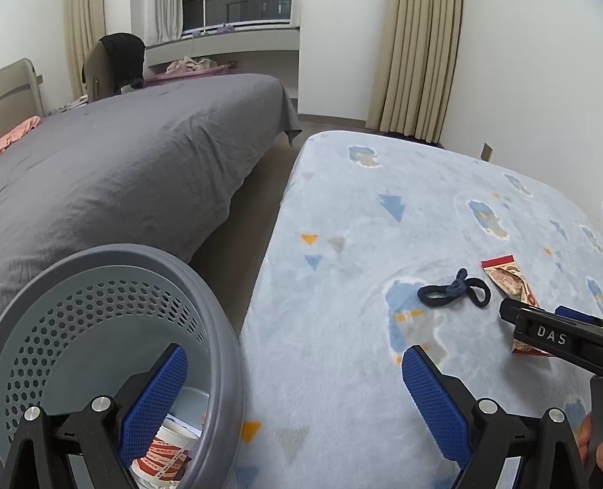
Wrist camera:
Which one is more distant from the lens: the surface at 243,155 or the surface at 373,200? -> surface at 243,155
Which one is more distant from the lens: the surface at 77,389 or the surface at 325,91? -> surface at 325,91
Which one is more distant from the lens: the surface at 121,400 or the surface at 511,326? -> surface at 511,326
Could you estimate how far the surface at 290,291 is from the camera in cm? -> 21.4
